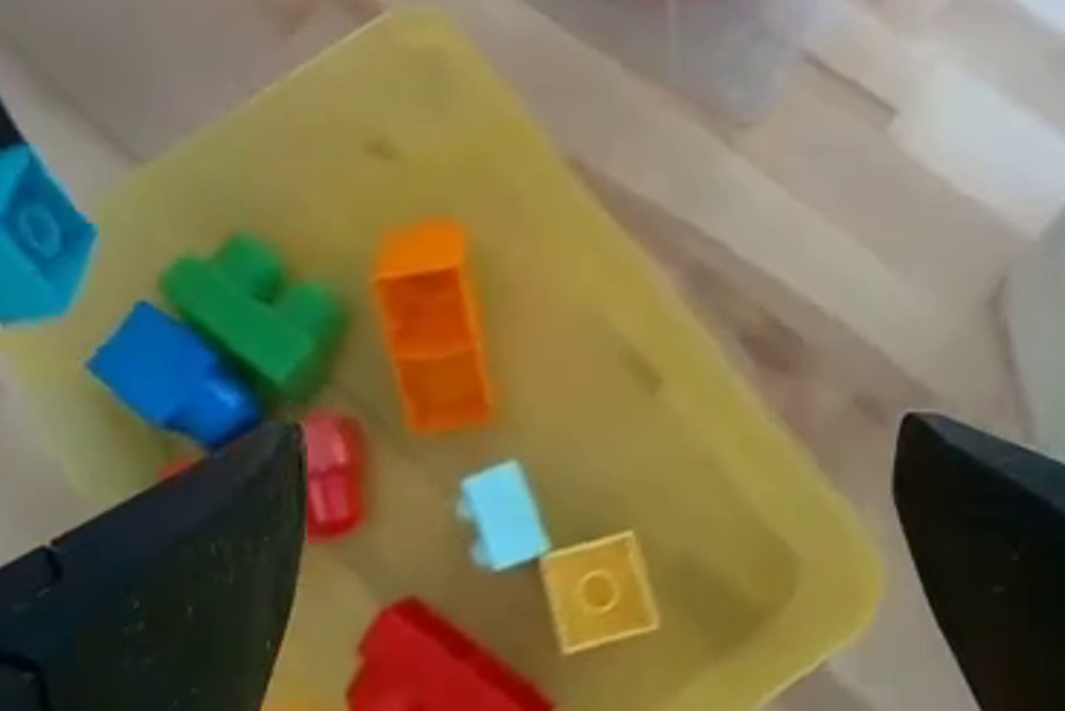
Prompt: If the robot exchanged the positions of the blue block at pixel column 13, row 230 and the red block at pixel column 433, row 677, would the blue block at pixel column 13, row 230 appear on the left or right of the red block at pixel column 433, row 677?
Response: Right

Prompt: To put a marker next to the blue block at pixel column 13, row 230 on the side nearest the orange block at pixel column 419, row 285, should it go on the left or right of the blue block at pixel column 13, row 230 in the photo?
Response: Right

